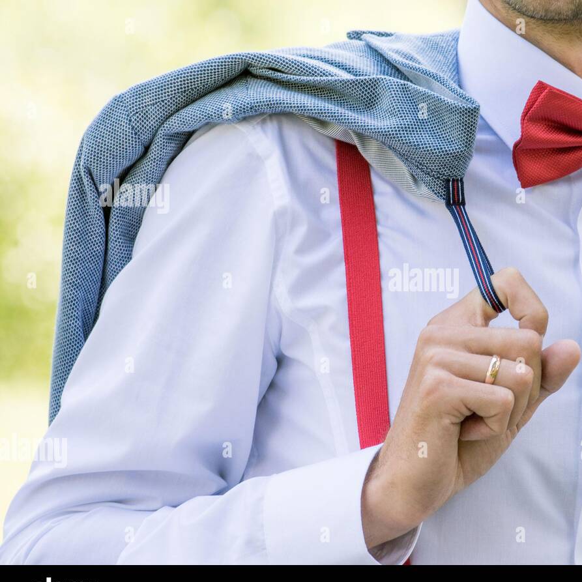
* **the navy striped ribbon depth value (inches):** 32
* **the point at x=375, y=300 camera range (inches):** 34
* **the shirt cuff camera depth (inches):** 31
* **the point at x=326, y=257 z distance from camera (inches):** 34
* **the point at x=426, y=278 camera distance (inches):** 34
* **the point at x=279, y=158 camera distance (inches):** 34
